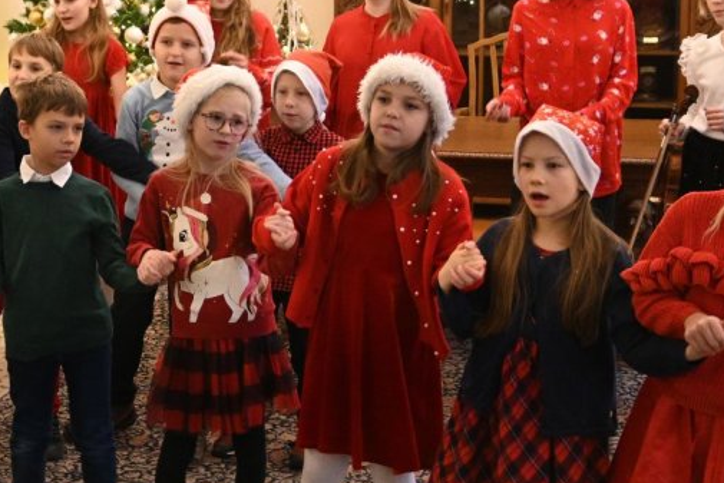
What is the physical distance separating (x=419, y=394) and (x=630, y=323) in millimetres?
524

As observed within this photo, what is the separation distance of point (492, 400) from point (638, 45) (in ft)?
16.8

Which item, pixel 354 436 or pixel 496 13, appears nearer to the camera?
pixel 354 436

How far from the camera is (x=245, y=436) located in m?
2.78

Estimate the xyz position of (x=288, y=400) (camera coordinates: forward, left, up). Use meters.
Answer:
(2.83, 0.16, -0.35)

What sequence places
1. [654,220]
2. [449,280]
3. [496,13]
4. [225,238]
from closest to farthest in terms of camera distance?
[449,280]
[225,238]
[654,220]
[496,13]

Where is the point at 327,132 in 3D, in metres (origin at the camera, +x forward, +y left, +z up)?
(3.70, 0.10, 0.32)

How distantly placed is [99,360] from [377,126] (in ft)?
2.84

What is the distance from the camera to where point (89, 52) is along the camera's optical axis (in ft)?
12.9

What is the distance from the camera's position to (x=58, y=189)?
9.28 feet

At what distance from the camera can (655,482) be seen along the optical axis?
231 centimetres

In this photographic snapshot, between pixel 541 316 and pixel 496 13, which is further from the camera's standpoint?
pixel 496 13

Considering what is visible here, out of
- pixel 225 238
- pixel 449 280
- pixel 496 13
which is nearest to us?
pixel 449 280

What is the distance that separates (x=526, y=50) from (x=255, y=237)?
5.69 feet

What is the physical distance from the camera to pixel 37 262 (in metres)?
2.81

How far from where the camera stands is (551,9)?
158 inches

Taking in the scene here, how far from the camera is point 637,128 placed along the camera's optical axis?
233 inches

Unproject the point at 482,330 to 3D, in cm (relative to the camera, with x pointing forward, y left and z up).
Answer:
(240, -23, -17)

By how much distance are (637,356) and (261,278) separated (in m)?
0.88

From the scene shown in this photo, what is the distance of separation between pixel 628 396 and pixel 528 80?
109 centimetres

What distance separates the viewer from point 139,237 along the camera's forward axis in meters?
2.79

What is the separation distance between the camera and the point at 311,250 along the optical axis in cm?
264
